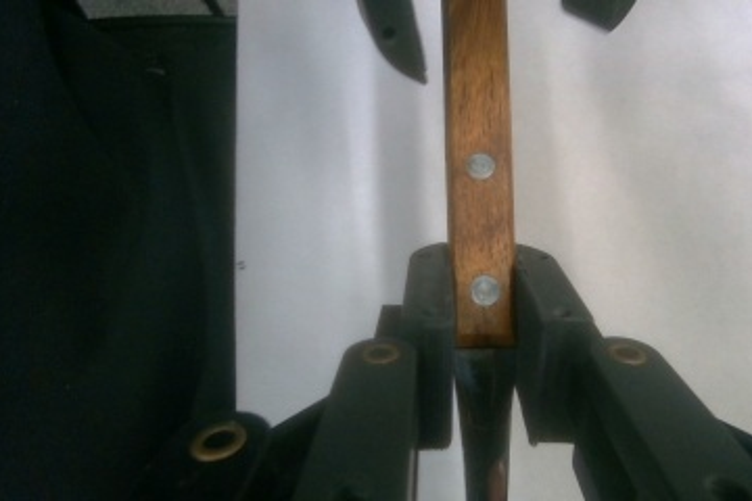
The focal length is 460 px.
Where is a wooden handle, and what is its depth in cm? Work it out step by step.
Location: (477, 140)
Edge pixels: (447, 174), (510, 172)
Span in pixels = √((510 - 447)² + (174 - 172)²) = 63 px
Physical span ≈ 1.1 cm
Distance = focal length × physical span / span in pixels = 460 × 1.1 / 63 = 8.0 cm
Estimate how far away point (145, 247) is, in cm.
18.6
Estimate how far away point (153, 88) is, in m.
0.224
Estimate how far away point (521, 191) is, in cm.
15.9
